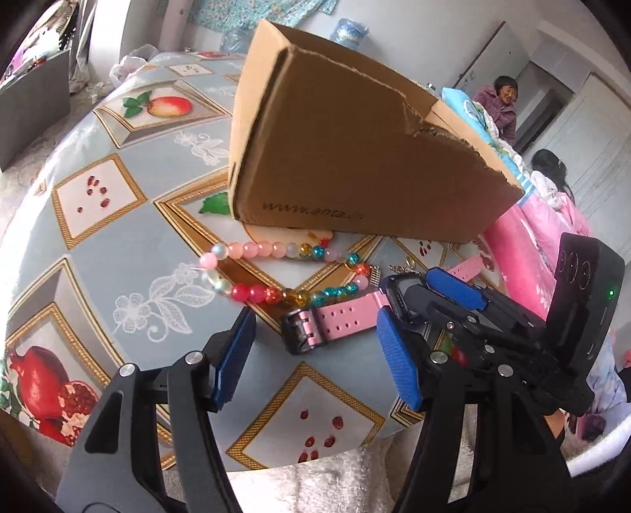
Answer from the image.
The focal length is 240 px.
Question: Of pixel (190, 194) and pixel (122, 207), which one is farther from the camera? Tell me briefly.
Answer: From the camera's viewpoint, the farther of pixel (122, 207) and pixel (190, 194) is pixel (190, 194).

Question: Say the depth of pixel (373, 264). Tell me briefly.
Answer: Pixel (373, 264) lies at roughly 187 mm from the camera.

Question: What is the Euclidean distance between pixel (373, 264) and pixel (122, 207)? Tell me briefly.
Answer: The estimated distance from pixel (122, 207) to pixel (373, 264) is 189 mm.

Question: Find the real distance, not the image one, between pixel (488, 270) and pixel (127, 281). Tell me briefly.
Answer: The direct distance between pixel (488, 270) and pixel (127, 281) works out to 387 mm.

